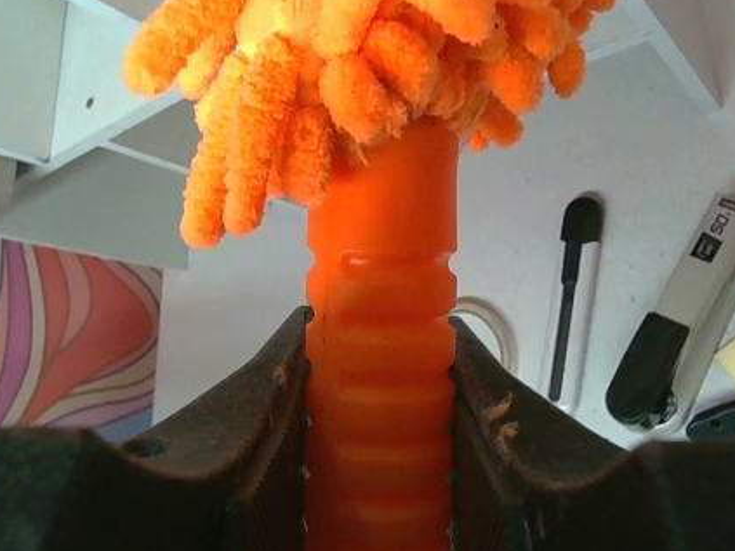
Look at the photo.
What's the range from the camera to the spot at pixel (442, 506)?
4.2 in
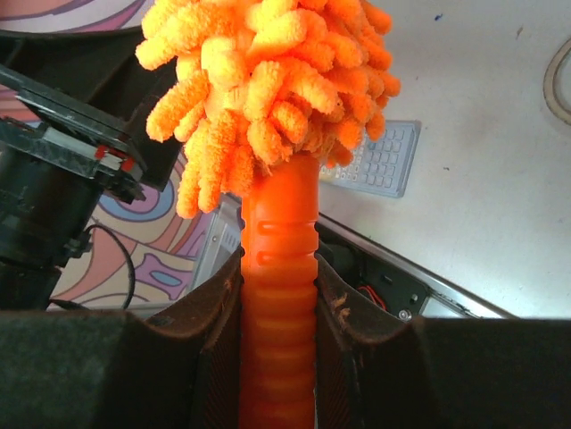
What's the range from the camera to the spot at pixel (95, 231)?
21.2 in
